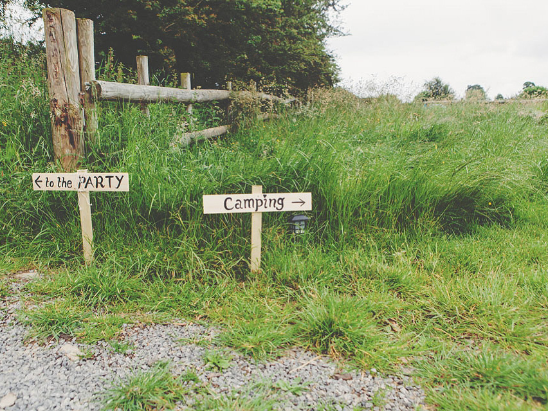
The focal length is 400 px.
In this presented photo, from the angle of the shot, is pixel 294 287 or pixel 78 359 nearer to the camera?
pixel 78 359

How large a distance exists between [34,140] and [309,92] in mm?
5499

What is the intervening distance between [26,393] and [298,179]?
244cm

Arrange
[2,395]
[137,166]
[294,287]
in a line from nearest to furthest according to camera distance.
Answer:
[2,395] → [294,287] → [137,166]

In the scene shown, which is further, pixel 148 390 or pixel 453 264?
pixel 453 264

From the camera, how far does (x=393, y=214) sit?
3650 mm

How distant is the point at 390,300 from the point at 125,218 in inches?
85.0

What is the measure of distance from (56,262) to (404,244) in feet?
9.65

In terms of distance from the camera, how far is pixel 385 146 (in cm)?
512

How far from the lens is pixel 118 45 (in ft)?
29.6

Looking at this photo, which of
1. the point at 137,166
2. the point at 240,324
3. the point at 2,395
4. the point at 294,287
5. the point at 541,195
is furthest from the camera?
the point at 541,195

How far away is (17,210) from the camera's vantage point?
350cm

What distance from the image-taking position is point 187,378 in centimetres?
203

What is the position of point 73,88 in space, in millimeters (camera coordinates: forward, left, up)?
(3453, 1760, 1025)

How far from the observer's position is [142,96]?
4.16 m

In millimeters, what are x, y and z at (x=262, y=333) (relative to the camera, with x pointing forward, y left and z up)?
(2333, 70, -755)

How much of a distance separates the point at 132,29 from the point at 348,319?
8.39 m

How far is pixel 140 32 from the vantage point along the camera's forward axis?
8524 millimetres

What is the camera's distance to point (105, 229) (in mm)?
3315

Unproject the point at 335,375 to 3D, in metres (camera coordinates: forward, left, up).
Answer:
(2.08, -0.32, -0.89)

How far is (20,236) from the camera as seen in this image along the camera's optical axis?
134 inches

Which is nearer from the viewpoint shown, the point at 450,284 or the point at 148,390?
the point at 148,390

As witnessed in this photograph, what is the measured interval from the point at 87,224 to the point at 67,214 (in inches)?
18.7
